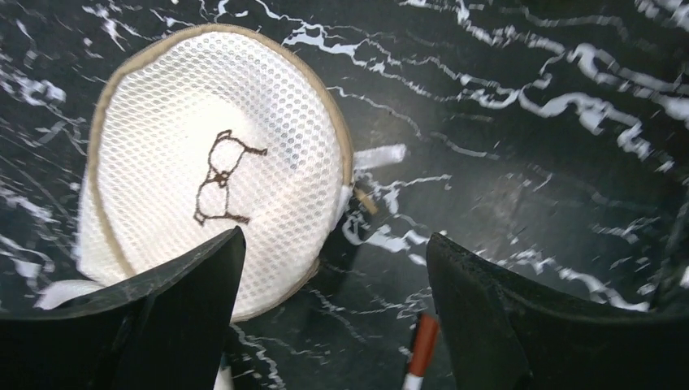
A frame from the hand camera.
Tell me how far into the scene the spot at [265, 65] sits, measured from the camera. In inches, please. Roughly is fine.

7 inches.

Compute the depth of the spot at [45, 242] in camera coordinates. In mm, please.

298 millimeters.

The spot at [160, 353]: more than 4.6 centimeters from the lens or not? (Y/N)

Y.

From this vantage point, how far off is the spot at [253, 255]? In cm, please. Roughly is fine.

18 centimeters.

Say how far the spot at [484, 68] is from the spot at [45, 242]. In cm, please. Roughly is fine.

39 centimeters.

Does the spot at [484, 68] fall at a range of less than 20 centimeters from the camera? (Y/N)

N.

